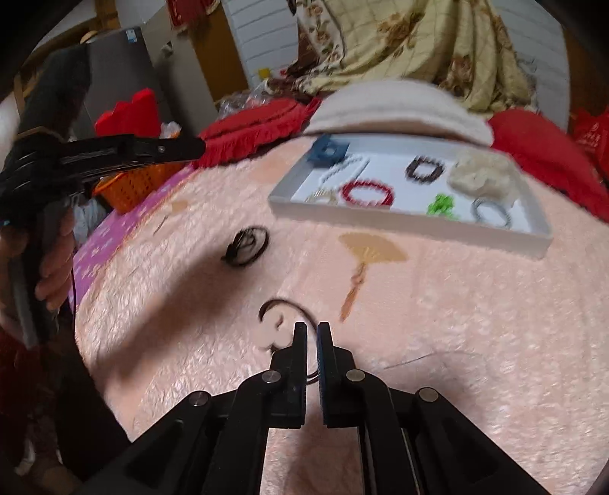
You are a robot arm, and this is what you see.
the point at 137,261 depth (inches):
13
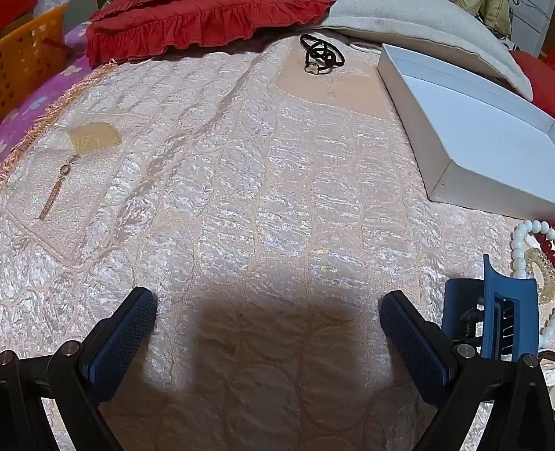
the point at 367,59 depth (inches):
11
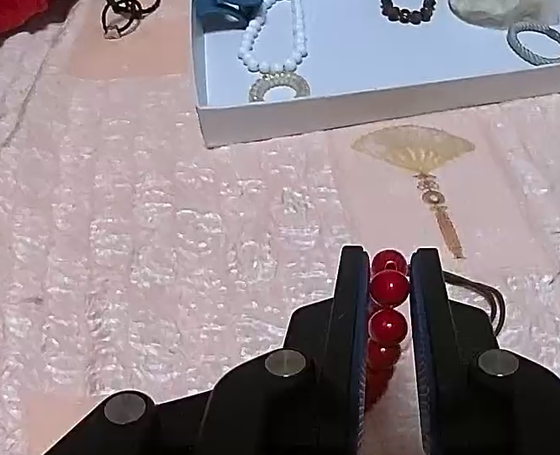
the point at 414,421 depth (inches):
9
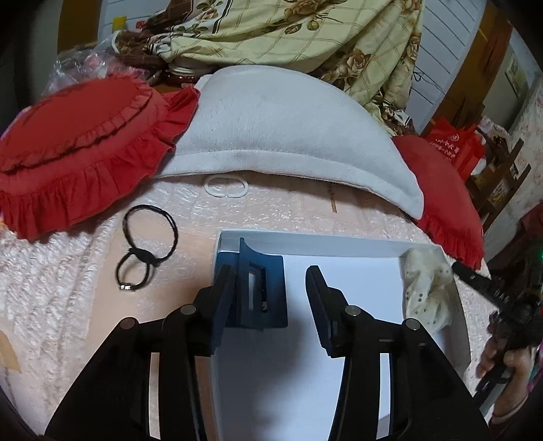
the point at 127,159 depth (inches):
6
